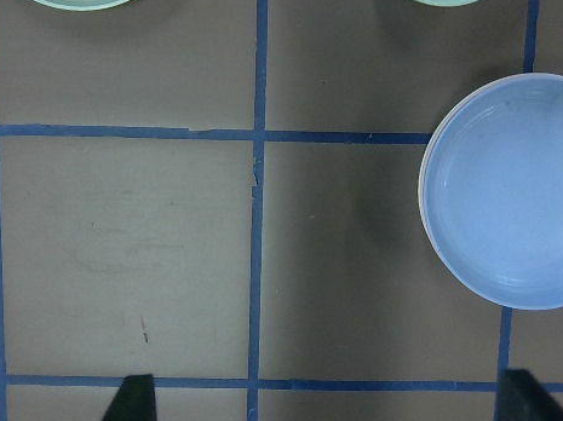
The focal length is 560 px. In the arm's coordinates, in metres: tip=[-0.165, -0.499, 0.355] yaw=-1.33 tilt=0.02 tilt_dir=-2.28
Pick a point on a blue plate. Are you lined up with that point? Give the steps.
Blue plate: pixel (535, 174)
Spot straight below the gripper: (289, 198)
Offset right in the picture ≈ 0.227 m
Offset up in the picture ≈ 0.020 m
Picture right, in the arm's axes = (cos(yaw), sin(yaw)) = (cos(-1.33), sin(-1.33)) = (0.238, -0.971)
Picture up, in the arm's axes = (-sin(yaw), cos(yaw)) = (0.971, 0.238)
Move = offset right * picture right + offset up * picture up = 0.227 * (0.238, -0.971) + 0.020 * (0.971, 0.238) = (0.073, -0.216) m
Target = tip + move = (-0.165, -0.499) + (0.073, -0.216) = (-0.092, -0.715) m
Length of the move = sqrt(0.073^2 + (-0.216)^2) = 0.228 m
Lined up (within 0.02 m)? 0.228 >= 0.02, so no
